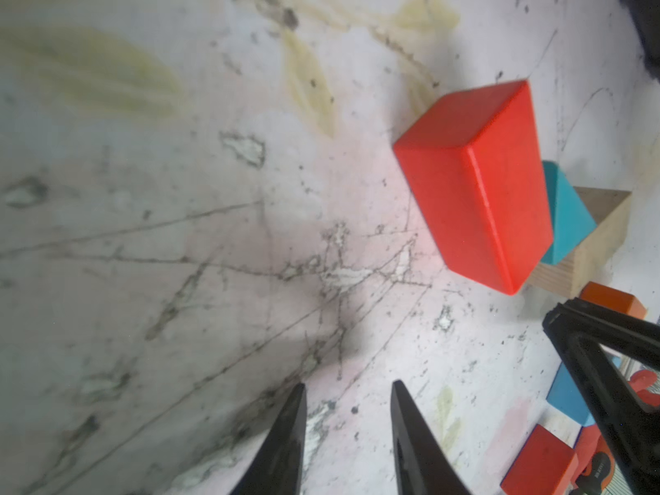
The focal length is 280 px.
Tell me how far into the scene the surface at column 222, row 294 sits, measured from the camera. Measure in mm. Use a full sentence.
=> Along the camera's viewing axis, the surface at column 222, row 294 is 77 mm out.
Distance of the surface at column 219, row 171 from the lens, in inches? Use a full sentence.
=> Looking through the camera, the surface at column 219, row 171 is about 2.7 in away.
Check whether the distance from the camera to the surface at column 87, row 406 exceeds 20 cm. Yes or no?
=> No.
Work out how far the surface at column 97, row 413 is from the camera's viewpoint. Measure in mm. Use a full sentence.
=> From where the picture was taken, the surface at column 97, row 413 is about 70 mm away.
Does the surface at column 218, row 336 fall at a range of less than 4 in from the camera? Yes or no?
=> Yes.
